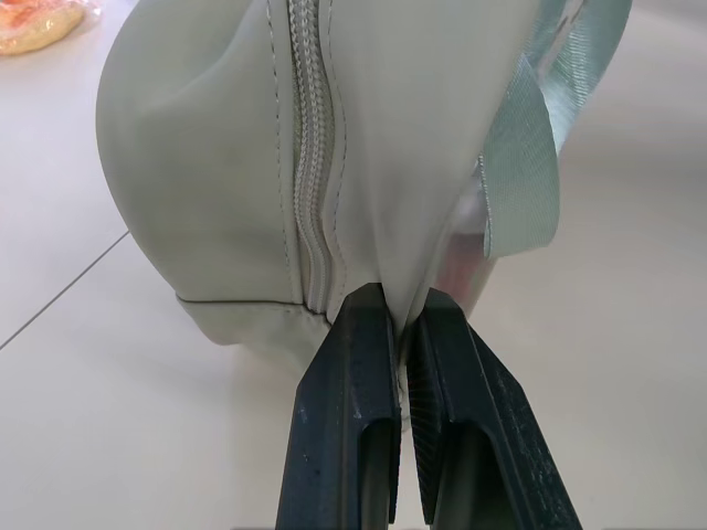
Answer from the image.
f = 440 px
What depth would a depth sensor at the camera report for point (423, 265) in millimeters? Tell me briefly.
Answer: 78 mm from the camera.
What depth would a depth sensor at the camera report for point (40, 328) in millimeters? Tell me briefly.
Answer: 225 mm from the camera.
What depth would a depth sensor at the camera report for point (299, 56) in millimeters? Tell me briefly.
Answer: 82 mm from the camera.
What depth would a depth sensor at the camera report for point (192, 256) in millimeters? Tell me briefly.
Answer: 126 mm from the camera.
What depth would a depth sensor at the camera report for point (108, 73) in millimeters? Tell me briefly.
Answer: 111 mm from the camera.
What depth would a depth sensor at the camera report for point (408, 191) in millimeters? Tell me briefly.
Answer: 78 mm from the camera.
